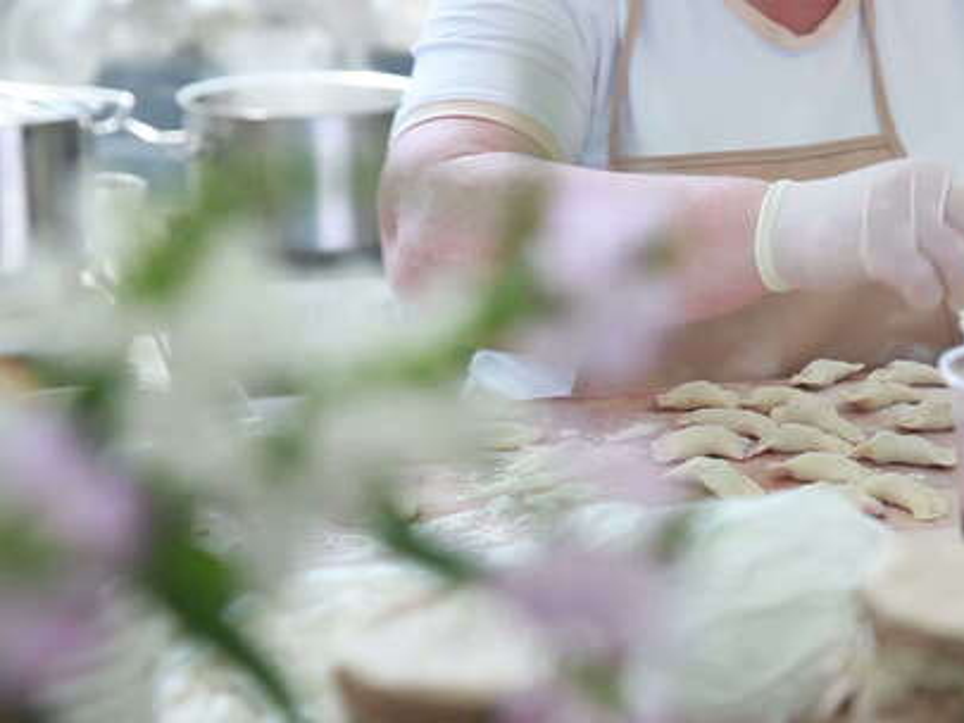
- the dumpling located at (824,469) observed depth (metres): 1.46
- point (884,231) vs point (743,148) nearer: point (884,231)
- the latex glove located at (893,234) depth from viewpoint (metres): 1.53
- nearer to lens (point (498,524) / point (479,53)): point (498,524)
